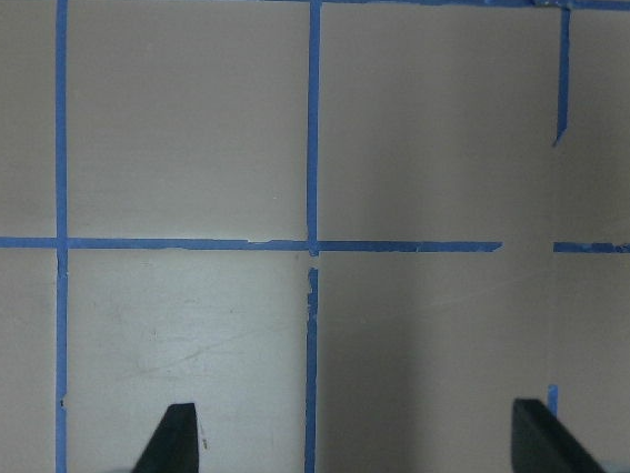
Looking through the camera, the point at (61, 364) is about 50 cm away.
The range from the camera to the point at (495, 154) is 51 cm.
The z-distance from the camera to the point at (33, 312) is 50 cm.
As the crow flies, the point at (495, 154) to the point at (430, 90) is 9 cm.
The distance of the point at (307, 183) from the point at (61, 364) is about 30 cm.
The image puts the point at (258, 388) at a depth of 51 cm.
